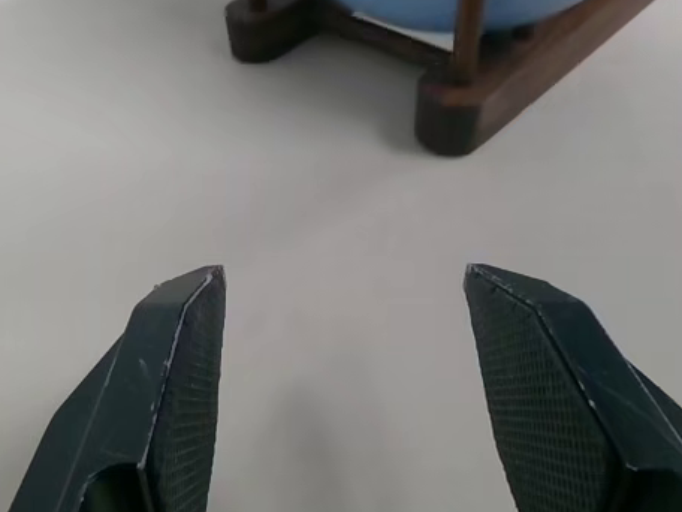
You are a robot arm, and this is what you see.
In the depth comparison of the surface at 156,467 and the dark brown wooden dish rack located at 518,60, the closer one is the surface at 156,467.
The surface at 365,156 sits 18.9 centimetres from the camera.
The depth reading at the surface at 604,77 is 21.5 centimetres.
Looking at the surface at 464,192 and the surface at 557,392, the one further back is the surface at 464,192.
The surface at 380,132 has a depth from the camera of 19.7 centimetres.
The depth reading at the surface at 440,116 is 17.7 centimetres.
